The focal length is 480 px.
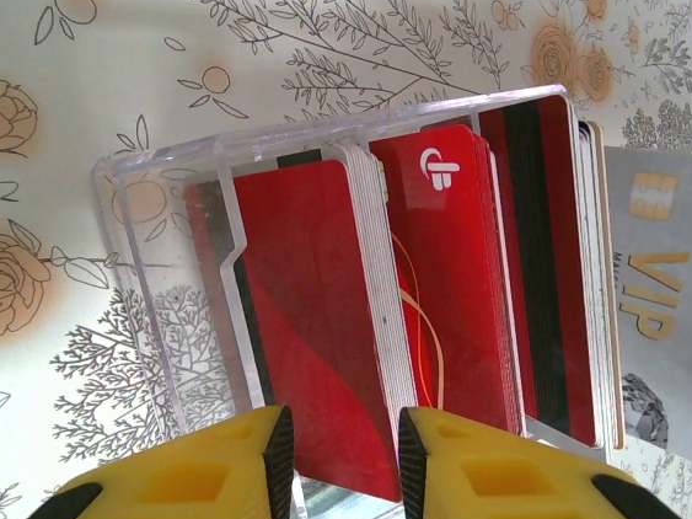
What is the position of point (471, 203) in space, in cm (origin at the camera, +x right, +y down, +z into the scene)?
(3.0, -1.4, 11.6)

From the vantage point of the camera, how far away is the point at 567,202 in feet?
0.410

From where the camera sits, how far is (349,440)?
120 mm

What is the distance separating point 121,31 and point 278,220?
0.226 ft

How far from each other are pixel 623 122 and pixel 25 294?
12.25 inches

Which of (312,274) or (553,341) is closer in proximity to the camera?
(312,274)

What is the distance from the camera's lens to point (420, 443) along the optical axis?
0.074m

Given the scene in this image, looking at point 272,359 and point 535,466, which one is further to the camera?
point 272,359

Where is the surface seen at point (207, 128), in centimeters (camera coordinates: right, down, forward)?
(-4.1, -3.9, 14.0)

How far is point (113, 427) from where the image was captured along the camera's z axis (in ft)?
0.430

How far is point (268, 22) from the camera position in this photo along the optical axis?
0.149 metres

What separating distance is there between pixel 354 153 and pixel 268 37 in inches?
2.77

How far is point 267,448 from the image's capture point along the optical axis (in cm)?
7.2

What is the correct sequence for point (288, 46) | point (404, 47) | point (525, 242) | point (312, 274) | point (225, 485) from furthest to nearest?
1. point (404, 47)
2. point (288, 46)
3. point (525, 242)
4. point (312, 274)
5. point (225, 485)

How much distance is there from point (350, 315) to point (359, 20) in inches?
4.52

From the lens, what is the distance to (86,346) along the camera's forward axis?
4.94 inches

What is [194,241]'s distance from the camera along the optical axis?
14.1cm

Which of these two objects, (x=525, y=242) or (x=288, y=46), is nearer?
(x=525, y=242)

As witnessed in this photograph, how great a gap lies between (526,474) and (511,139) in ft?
0.293

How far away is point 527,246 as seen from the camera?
134mm

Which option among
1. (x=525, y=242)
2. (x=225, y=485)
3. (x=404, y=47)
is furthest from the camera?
(x=404, y=47)

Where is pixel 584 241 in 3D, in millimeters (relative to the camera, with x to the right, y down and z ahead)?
(63, -5, 126)

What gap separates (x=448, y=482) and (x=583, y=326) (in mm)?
85
